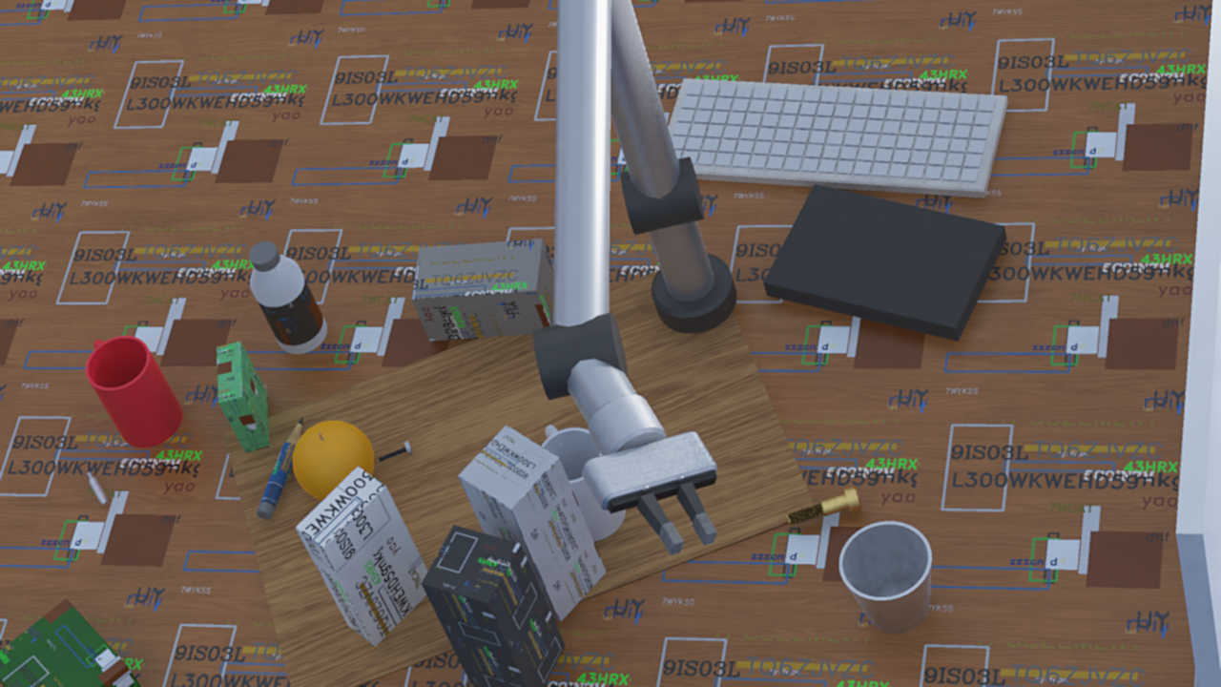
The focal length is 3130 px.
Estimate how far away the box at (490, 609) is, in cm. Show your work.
True span ≈ 9.7 cm
Edges: (446, 631), (538, 586)
Span in the image = √((538 − 446)² + (631 − 586)²) = 102 px
Distance = focal length × true span ÷ span in the image = 3130 × 9.7 ÷ 102 = 297.7 cm
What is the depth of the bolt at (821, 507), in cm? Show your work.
True span ≈ 7.2 cm
Edges: (787, 517), (858, 497)
Span in the image = √((858 − 787)² + (517 − 497)²) = 74 px
Distance = focal length × true span ÷ span in the image = 3130 × 7.2 ÷ 74 = 304.5 cm
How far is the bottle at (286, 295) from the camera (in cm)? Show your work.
True span ≈ 5.4 cm
Edges: (260, 308), (307, 285)
Span in the image = √((307 − 260)² + (308 − 285)²) = 52 px
Distance = focal length × true span ÷ span in the image = 3130 × 5.4 ÷ 52 = 325.0 cm
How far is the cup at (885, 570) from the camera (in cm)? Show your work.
True span ≈ 10.3 cm
Edges: (885, 522), (885, 632)
Span in the image = 632 − 522 = 110 px
Distance = focal length × true span ÷ span in the image = 3130 × 10.3 ÷ 110 = 293.1 cm
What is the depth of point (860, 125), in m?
3.31
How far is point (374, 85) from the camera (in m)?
3.52
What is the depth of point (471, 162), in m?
3.42
